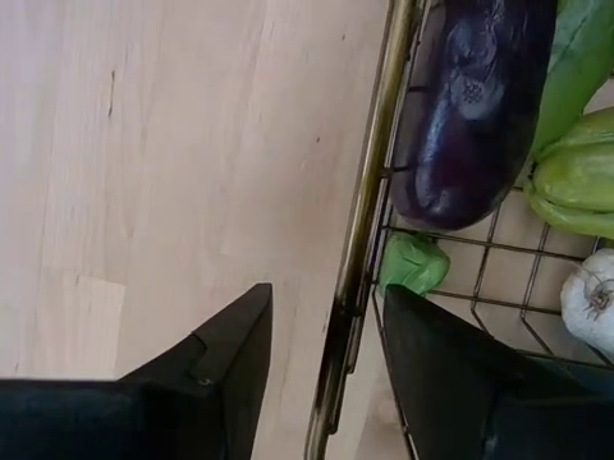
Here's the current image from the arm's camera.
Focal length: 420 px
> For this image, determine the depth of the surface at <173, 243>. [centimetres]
About 21 cm.
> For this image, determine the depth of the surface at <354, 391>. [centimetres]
About 22 cm.
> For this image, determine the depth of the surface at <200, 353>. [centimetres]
About 7 cm.
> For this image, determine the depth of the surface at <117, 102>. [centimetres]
About 19 cm.
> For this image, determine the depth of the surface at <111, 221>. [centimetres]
About 20 cm.
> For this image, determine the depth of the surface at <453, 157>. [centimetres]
About 14 cm.
